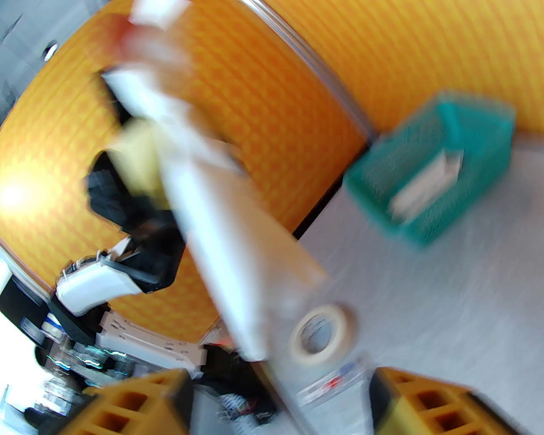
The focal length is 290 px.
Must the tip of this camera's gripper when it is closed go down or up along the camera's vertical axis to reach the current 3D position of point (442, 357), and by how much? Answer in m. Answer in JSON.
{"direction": "down", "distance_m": 0.125}

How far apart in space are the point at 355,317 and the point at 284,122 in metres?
0.562

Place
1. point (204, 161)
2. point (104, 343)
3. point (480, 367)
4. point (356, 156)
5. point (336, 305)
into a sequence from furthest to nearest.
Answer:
1. point (356, 156)
2. point (336, 305)
3. point (104, 343)
4. point (480, 367)
5. point (204, 161)

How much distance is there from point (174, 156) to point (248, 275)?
5.8 centimetres

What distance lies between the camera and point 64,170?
1.855ft

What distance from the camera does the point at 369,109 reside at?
31.33 inches

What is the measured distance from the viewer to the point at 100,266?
0.307 m

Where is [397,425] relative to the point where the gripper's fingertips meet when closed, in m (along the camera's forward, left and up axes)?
(-0.034, -0.029, -0.001)

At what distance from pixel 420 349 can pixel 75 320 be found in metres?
0.532

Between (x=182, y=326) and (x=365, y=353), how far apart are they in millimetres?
572

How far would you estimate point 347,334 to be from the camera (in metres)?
0.454

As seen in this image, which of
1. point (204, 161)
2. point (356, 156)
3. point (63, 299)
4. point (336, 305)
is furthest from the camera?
point (356, 156)

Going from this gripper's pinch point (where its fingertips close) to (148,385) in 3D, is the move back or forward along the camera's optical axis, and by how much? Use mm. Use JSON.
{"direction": "back", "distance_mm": 20}

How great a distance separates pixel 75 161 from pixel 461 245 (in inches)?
34.53

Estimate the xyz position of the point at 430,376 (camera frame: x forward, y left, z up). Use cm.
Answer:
(31.6, -21.6, -19.9)

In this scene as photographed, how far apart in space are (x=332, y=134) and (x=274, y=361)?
2.188 feet

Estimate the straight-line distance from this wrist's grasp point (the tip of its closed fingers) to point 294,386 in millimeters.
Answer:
457

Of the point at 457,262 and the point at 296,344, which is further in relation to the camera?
the point at 296,344

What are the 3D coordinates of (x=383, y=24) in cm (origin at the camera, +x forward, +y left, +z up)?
(46.8, -24.2, 47.6)

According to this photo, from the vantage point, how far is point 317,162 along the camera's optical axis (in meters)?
0.843

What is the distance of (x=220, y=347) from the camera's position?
0.506 m

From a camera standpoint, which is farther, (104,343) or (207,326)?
(207,326)

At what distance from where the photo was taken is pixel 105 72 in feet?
0.499

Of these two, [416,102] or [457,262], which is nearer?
[457,262]

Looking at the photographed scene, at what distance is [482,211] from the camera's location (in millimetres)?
407

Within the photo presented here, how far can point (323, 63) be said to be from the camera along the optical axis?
735 millimetres

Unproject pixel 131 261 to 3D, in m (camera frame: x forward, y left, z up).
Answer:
(0.284, 0.159, -0.030)
